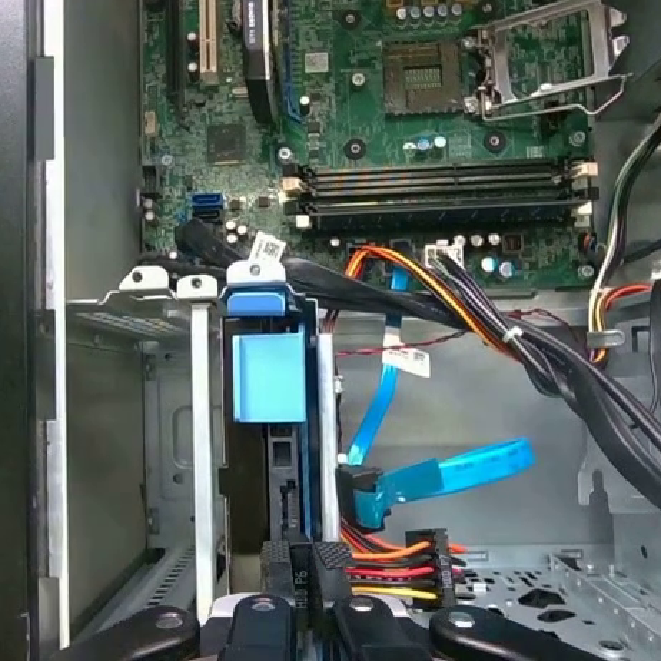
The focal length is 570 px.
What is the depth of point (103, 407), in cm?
26.2
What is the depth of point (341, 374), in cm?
32.1
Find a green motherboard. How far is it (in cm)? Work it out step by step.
Pixel: (378, 75)
Edge pixels: (143, 145), (591, 145)
Size in the image = 591 - 143 = 448 px
Real size: about 24.4 cm
Distance = focal length * real size / size in the image = 570 * 24.4 / 448 = 31.0 cm
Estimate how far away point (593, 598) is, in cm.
25.6
